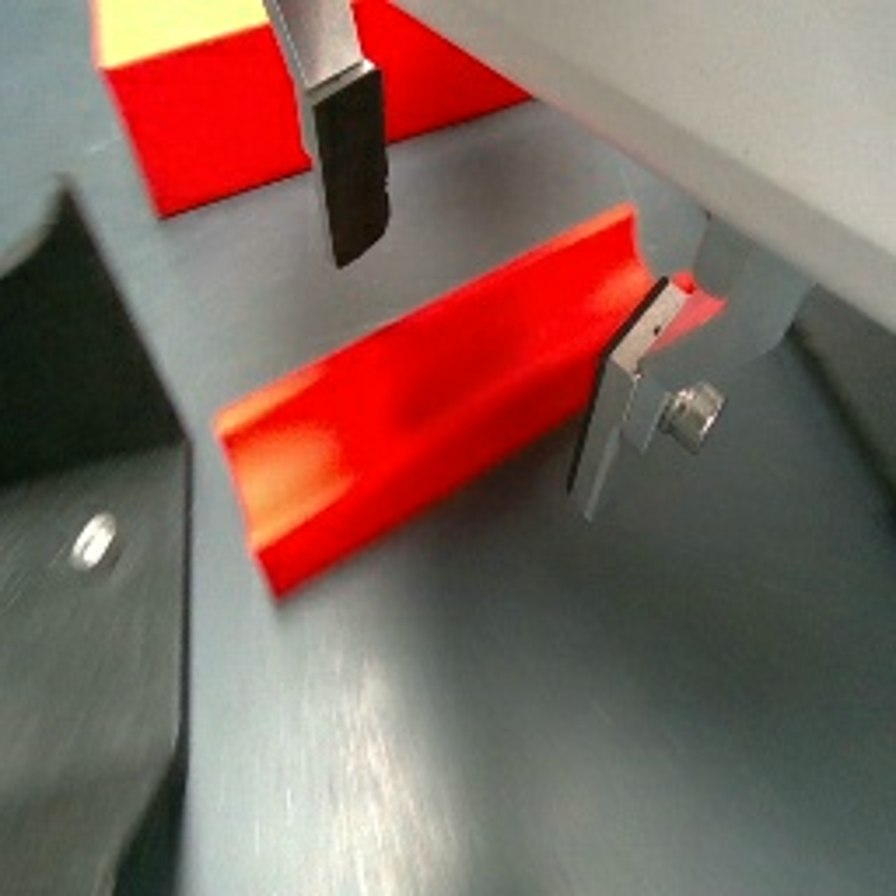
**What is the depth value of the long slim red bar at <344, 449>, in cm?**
16.2 centimetres.

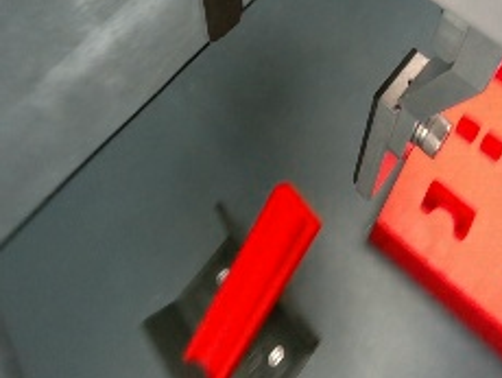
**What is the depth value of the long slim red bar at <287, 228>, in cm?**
26.5 centimetres.

